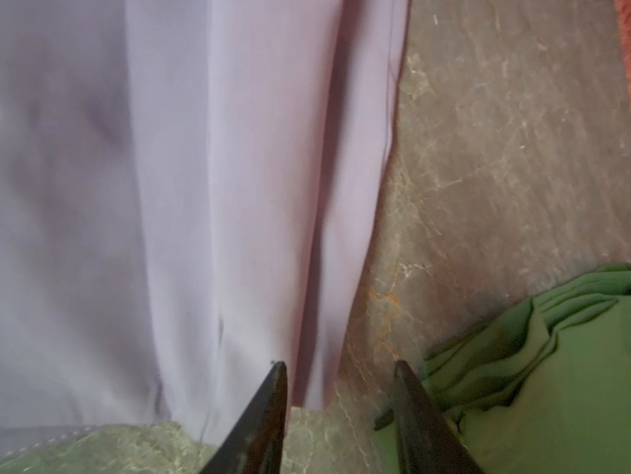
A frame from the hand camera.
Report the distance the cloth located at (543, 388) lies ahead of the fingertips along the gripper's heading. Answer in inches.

2.1

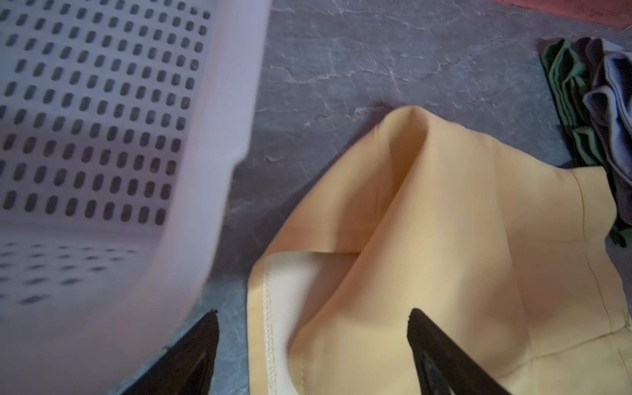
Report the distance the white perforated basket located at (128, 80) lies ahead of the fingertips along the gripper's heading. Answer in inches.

4.3

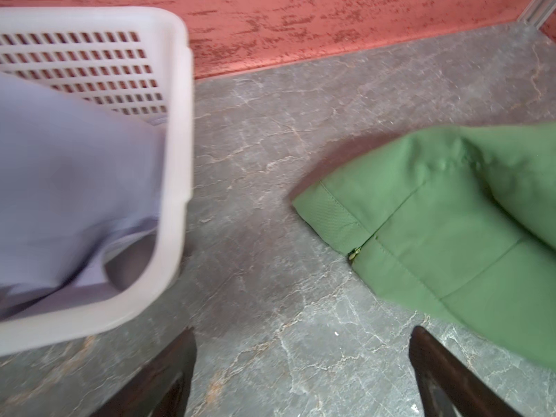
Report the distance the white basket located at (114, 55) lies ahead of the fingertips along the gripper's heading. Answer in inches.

8.3

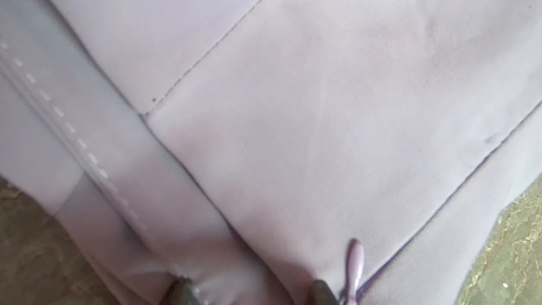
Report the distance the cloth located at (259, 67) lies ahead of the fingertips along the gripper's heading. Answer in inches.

1.2

